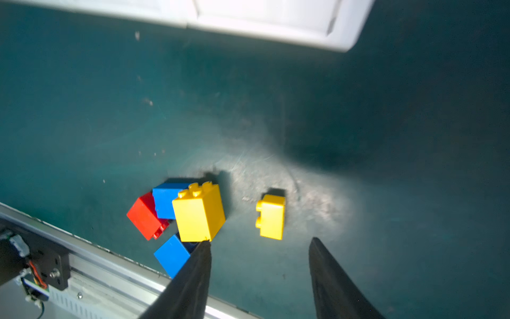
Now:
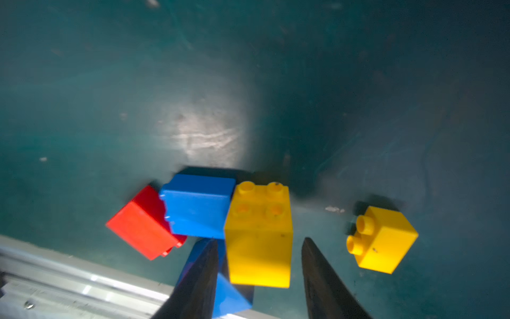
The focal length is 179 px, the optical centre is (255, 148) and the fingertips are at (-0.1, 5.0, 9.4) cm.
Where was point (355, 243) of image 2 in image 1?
[257, 219]
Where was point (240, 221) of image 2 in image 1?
[181, 198]
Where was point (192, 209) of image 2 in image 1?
[165, 200]
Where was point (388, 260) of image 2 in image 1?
[275, 229]
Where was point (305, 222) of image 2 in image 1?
[232, 208]
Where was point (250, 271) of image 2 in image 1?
[187, 230]
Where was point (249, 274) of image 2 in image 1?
[187, 232]
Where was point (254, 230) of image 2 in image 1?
[186, 201]
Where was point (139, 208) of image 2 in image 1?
[141, 202]
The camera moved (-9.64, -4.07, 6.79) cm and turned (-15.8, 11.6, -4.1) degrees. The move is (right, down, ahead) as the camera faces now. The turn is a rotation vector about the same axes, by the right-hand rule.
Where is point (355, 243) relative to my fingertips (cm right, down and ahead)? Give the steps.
In image 1: (257, 219)
Lens distortion: small
Without the rotation = (257, 219) rotated by (15.8, -11.6, 4.1) degrees = (218, 166)
Parallax in x = 218 - 355 = -137 px
Pixels from centre = 218 - 255 = -37 px
Depth = (focal length * move right - pixels from centre * move ahead) / parallax = (179 * (-9.64) - (-37) * 6.79) / (-137) = (-1725.56 - (-251.23)) / (-137) = -1474.33 / (-137) = 10.8 cm
Right of the camera ≈ 6.0 cm
Down from the camera ≈ 5.3 cm
From the fingertips = (right, down, depth) - fingertips = (6.0, 5.3, 10.8) - (-0.1, 5.0, 9.4) = (6.1, 0.3, 1.4) cm
Between the fingers? no
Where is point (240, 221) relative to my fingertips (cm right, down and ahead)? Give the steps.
In image 1: (181, 198)
Lens distortion: small
Without the rotation = (181, 198) rotated by (15.8, -11.6, 4.1) degrees = (136, 143)
Parallax in x = 136 - 240 = -104 px
Pixels from centre = 136 - 255 = -119 px
Depth = (focal length * move right - pixels from centre * move ahead) / parallax = (179 * (-9.64) - (-119) * 6.79) / (-104) = (-1725.56 - (-808.01)) / (-104) = -917.55 / (-104) = 8.8 cm
Right of the camera ≈ -0.7 cm
Down from the camera ≈ 3.4 cm
From the fingertips = (right, down, depth) - fingertips = (-0.7, 3.4, 8.8) - (-0.1, 5.0, 9.4) = (-0.6, -1.6, -0.6) cm
Between the fingers? maybe
